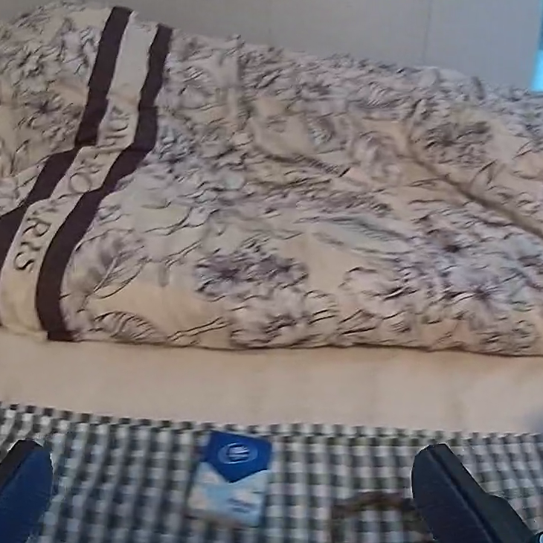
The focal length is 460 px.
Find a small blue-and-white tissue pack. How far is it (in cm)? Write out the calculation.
Location: (230, 481)
Edges: (195, 472), (266, 485)
Size in pixels = √((266 − 195)² + (485 − 472)²) = 72 px
Real size ≈ 5.4 cm
Depth = focal length × real size / size in pixels = 460 × 5.4 / 72 = 34.5 cm
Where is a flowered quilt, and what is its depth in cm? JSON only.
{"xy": [64, 169], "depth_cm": 60.8}
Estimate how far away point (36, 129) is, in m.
0.63
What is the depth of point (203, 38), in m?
0.79
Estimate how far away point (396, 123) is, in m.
0.65
